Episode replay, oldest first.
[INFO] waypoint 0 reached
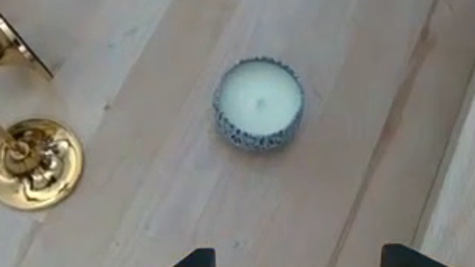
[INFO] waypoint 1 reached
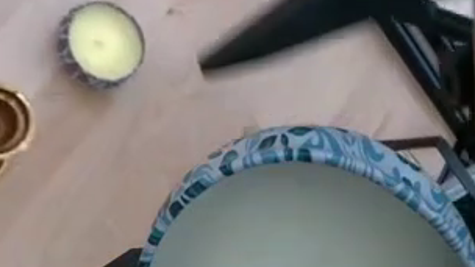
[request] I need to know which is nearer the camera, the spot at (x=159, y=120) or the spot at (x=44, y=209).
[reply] The spot at (x=44, y=209)
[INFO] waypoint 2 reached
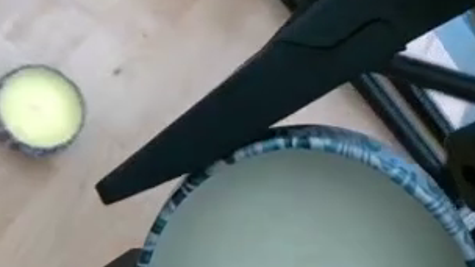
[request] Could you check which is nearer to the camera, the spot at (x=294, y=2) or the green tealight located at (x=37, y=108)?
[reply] The green tealight located at (x=37, y=108)
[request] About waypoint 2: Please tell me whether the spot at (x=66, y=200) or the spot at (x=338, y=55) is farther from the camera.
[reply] The spot at (x=66, y=200)
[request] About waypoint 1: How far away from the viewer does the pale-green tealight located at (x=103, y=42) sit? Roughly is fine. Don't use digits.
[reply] Fifteen inches
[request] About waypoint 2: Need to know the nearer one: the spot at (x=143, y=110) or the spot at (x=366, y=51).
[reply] The spot at (x=366, y=51)
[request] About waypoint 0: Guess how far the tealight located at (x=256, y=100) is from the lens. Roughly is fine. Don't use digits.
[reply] Fourteen inches
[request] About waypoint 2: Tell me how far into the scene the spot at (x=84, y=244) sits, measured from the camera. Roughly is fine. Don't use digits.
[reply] Fifteen inches
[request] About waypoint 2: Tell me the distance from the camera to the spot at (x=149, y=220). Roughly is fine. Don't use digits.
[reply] Sixteen inches
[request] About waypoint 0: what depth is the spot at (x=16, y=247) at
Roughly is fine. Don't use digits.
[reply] Thirteen inches
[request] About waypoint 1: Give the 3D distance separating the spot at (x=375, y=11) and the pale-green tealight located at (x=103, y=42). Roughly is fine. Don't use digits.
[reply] Eleven inches
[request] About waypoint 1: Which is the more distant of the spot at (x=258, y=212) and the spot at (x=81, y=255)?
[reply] The spot at (x=81, y=255)
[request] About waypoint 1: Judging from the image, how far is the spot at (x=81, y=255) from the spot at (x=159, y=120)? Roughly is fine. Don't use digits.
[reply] Five inches
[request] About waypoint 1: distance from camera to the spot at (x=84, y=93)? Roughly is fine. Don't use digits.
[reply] Sixteen inches
